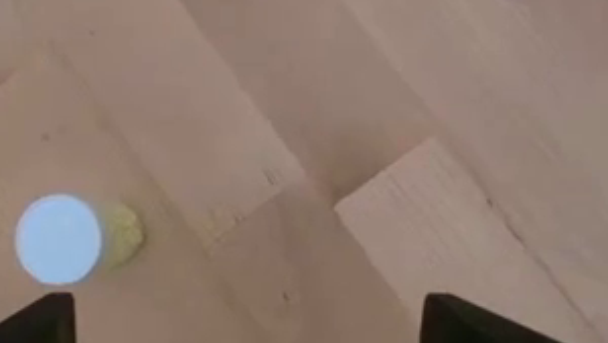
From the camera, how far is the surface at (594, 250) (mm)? About 241 millimetres.
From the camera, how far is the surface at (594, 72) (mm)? I'd estimate 245 millimetres.
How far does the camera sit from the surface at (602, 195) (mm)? 242 millimetres from the camera.
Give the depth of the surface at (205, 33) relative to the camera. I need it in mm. About 246 millimetres from the camera.
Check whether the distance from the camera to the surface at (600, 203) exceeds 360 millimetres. no
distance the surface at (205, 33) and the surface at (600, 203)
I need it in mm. ~151 millimetres
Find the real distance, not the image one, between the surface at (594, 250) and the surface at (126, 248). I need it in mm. Roughly 162 millimetres in a straight line.
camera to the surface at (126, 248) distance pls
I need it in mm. About 228 millimetres from the camera.
